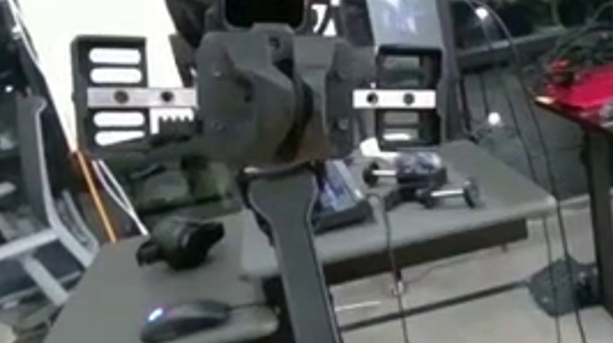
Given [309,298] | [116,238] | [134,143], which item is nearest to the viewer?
[134,143]

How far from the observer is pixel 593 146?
2601 millimetres

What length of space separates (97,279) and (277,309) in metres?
0.463

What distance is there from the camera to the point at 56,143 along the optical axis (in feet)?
10.329

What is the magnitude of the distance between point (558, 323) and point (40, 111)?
2124 mm

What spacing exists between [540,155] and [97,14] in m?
2.049

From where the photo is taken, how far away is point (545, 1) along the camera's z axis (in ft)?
11.695

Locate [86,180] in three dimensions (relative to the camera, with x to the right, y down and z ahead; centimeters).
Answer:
(-86.5, 4.8, 315.3)

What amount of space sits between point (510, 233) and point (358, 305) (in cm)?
225.8

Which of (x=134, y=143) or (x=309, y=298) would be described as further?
(x=309, y=298)

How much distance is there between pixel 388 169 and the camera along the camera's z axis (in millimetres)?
1284

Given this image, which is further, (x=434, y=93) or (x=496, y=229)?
(x=496, y=229)

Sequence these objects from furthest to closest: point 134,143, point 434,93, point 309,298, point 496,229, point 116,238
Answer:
point 116,238 > point 496,229 > point 309,298 > point 434,93 > point 134,143

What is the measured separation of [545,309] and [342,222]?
191.5 cm

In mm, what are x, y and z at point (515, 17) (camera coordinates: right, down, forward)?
(1008, -737, 3579)

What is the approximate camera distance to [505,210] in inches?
41.05

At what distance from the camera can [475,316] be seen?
2852mm

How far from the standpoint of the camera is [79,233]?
297.5 centimetres

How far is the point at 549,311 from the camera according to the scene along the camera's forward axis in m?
2.735

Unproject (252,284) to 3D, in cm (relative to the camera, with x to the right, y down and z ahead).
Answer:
(-7.9, 17.5, 115.9)

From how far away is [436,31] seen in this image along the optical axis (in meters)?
1.069

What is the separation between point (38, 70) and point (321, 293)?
2846 mm
